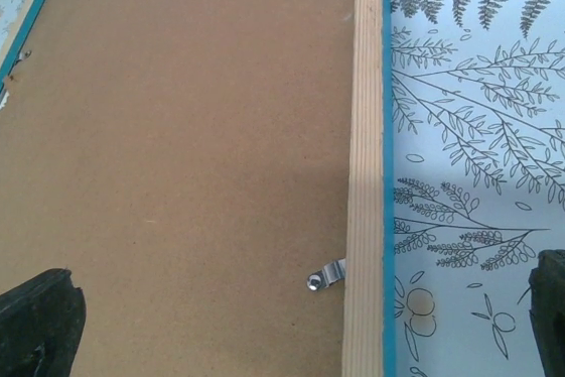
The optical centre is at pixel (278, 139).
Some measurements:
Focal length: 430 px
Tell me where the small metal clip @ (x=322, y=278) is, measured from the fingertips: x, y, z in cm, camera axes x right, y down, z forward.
(1.6, 2.3, 8.1)
